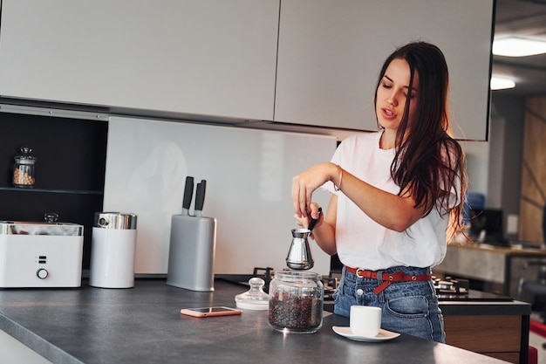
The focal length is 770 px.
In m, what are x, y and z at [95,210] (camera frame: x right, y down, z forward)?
(-0.59, 0.10, 2.58)

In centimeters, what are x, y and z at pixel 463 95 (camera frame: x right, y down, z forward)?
(68, -31, 274)

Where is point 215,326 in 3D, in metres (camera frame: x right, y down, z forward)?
(-0.12, 0.31, 1.65)

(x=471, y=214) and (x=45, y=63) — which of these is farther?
(x=471, y=214)

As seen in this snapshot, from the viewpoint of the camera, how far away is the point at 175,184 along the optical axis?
2.52 meters

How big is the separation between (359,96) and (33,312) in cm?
129

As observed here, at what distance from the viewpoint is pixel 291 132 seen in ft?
9.03

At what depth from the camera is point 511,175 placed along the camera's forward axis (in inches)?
375

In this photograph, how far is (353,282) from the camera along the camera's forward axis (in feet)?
6.25

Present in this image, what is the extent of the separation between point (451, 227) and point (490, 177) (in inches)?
310

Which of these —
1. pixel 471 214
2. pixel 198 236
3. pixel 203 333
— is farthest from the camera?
pixel 471 214

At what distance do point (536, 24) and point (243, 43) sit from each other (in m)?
4.45

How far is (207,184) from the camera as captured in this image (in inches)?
101

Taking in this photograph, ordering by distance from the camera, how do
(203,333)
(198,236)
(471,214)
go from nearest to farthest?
(203,333) → (198,236) → (471,214)

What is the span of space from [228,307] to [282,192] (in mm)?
802

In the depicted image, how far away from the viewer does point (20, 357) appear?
1.81 m

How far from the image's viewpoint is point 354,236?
196 cm

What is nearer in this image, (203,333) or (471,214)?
(203,333)

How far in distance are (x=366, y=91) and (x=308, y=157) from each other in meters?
0.33

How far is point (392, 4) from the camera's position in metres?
2.59

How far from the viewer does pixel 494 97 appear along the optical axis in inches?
377

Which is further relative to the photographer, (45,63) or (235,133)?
(235,133)

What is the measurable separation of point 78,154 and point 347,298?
1126 millimetres
